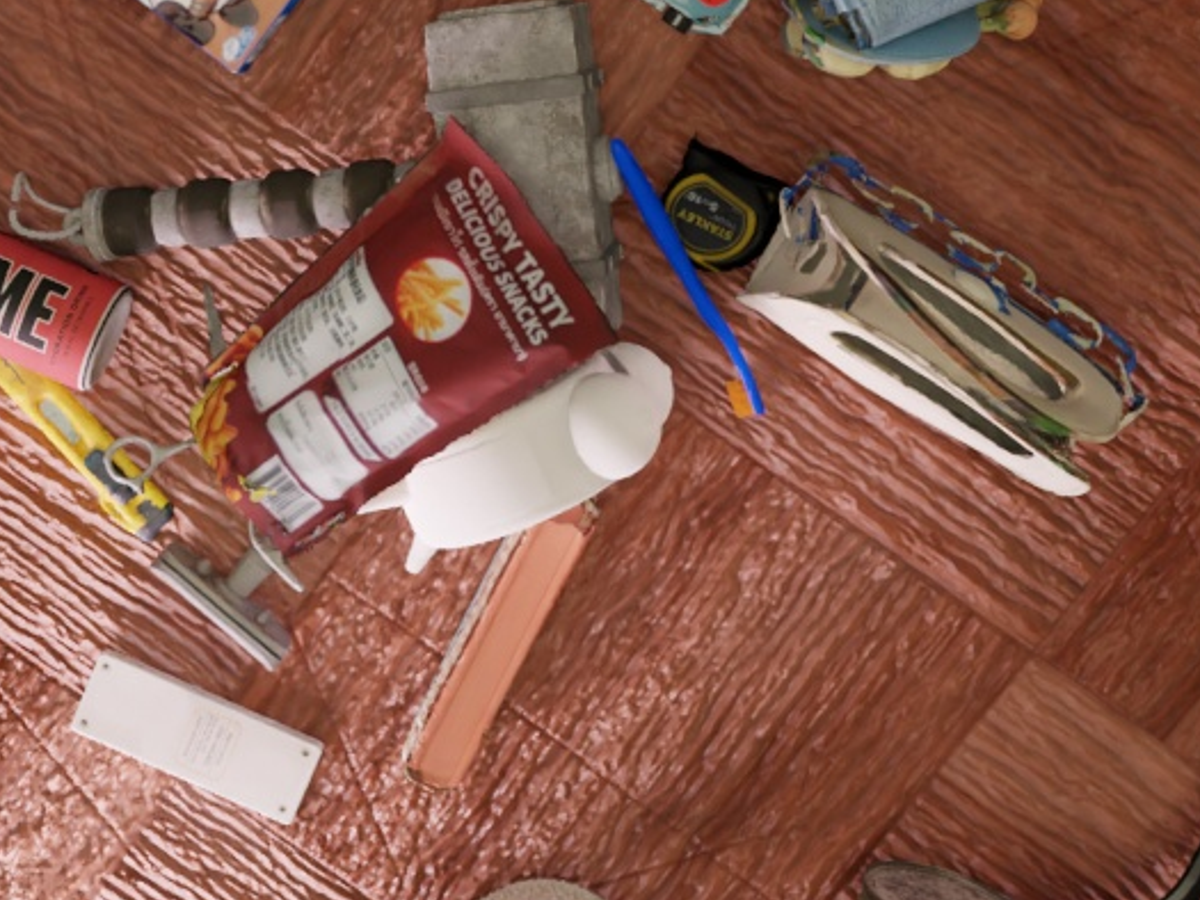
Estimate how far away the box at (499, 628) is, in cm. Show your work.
Opposite edges: (580, 506), (433, 788)
True span ≈ 17.1 cm
Span in pixels = √((580 - 433)² + (788 - 506)²) = 318 px
Focal length ≈ 2100 px
Distance from the camera = focal length · true span / span in pixels = 2100 · 17.1 / 318 = 112.9 cm
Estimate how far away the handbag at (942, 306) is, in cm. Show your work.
Opposite edges: (781, 192), (1141, 414)
True span ≈ 20.1 cm
Span in pixels = √((1141 - 781)² + (414 - 192)²) = 423 px
Distance from the camera = focal length · true span / span in pixels = 2100 · 20.1 / 423 = 99.8 cm
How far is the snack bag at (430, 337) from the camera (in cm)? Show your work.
Opposite edges: (201, 458), (541, 221)
True span ≈ 20.1 cm
Span in pixels = √((541 - 201)² + (458 - 221)²) = 414 px
Distance from the camera = focal length · true span / span in pixels = 2100 · 20.1 / 414 = 102.0 cm
